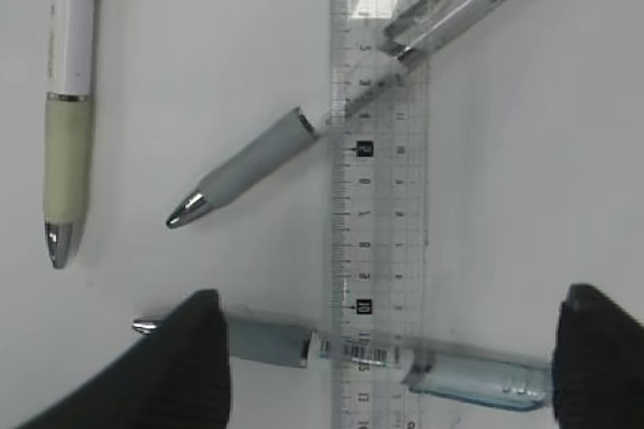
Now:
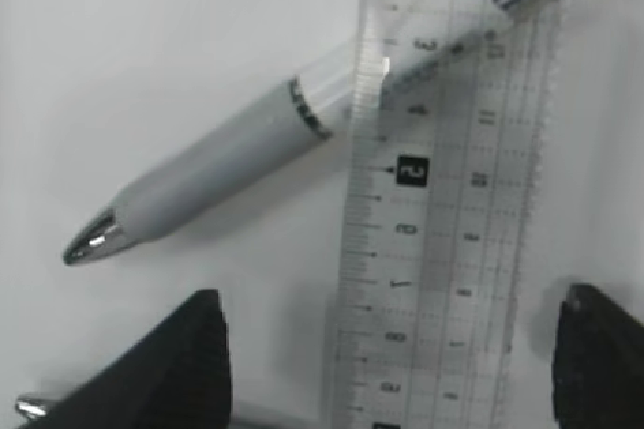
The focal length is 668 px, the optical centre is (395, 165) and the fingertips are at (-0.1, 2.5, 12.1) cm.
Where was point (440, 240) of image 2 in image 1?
[383, 184]
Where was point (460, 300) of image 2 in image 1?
[397, 218]
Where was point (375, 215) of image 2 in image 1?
[347, 175]
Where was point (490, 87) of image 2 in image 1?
[400, 101]
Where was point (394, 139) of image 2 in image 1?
[354, 132]
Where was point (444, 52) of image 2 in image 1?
[374, 86]
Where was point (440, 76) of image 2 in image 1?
[374, 98]
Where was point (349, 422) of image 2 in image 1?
[343, 301]
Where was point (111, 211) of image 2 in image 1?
[198, 191]
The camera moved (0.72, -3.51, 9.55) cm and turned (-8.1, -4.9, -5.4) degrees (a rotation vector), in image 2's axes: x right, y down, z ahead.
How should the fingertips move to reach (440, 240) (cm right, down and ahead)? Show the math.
Match in image 1: (383, 184)
Lens distortion: small
Corrected for the turn = (383, 184) rotated by (8.1, 4.9, 5.4) degrees = (443, 91)
Disparity in y = 91 − 240 = -149 px
Pixels from centre = 91 − 165 = -74 px
Depth = (focal length × move down − pixels from centre × move ahead) / disparity = (668 × (-3.51) − (-74) × 9.55) / (-149) = (-2344.68 − (-706.7)) / (-149) = -1637.98 / (-149) = 11.0 cm
Right of the camera = (x − centre x) × depth / focal length = (440 − 395) × 11.0 / 668 = 0.7 cm
Down from the camera = (y − centre y) × depth / focal length = (240 − 165) × 11.0 / 668 = 1.2 cm
From the fingertips = (right, down, depth) − fingertips = (0.7, 1.2, 11.0) − (-0.1, 2.5, 12.1) = (0.8, -1.3, -1.1) cm
Between the fingers? maybe
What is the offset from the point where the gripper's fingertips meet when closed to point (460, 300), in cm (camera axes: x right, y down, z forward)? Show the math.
Match in image 1: (397, 218)
Lens distortion: small
Corrected for the turn = (397, 218) rotated by (8.1, 4.9, 5.4) degrees = (454, 126)
Disparity in y = 126 − 300 = -174 px
Pixels from centre = 126 − 165 = -39 px
Depth = (focal length × move down − pixels from centre × move ahead) / disparity = (668 × (-3.51) − (-39) × 9.55) / (-174) = (-2344.68 − (-372.45)) / (-174) = -1972.23 / (-174) = 11.3 cm
Right of the camera = (x − centre x) × depth / focal length = (460 − 395) × 11.3 / 668 = 1.1 cm
Down from the camera = (y − centre y) × depth / focal length = (300 − 165) × 11.3 / 668 = 2.3 cm
From the fingertips = (right, down, depth) − fingertips = (1.1, 2.3, 11.3) − (-0.1, 2.5, 12.1) = (1.2, -0.2, -0.8) cm
Between the fingers? yes
